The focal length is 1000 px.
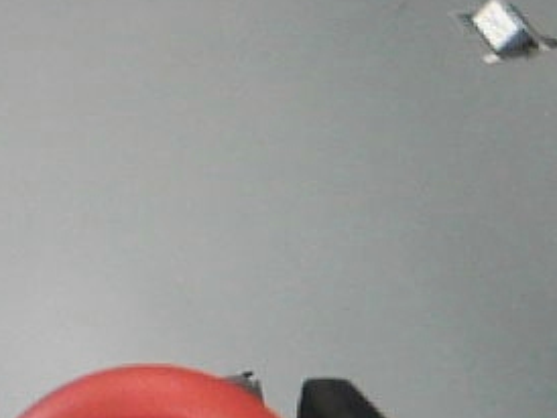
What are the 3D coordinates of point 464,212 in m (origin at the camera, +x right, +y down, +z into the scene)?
(0.253, 0.004, 1.433)

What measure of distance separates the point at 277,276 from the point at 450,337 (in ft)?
0.74

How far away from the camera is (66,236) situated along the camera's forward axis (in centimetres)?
132.3

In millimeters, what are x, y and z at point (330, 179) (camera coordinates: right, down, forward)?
(72, -42, 1442)

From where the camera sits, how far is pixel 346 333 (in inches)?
50.61

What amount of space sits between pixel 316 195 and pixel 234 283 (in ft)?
0.63

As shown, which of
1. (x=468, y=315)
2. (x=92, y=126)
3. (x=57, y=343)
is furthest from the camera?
(x=92, y=126)

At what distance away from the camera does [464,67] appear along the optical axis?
63.53 inches

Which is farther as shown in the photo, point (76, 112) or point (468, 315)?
point (76, 112)

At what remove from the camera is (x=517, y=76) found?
1616 millimetres

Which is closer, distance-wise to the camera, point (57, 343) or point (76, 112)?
point (57, 343)

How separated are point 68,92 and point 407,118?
1.670 feet

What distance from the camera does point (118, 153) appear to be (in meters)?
1.43

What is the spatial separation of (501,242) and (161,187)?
1.523 feet

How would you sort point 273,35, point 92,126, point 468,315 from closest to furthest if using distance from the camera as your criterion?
point 468,315 < point 92,126 < point 273,35

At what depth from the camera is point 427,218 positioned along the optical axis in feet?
4.65

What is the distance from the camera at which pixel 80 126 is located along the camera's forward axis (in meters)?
1.45

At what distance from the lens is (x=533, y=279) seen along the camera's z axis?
4.511 feet

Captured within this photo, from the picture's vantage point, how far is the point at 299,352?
1.26m

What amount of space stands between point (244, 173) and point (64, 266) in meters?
0.30

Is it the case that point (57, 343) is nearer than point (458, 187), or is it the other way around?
point (57, 343)

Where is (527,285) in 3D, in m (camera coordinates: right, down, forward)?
(0.320, 0.099, 1.367)

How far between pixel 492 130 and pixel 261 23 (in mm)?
398
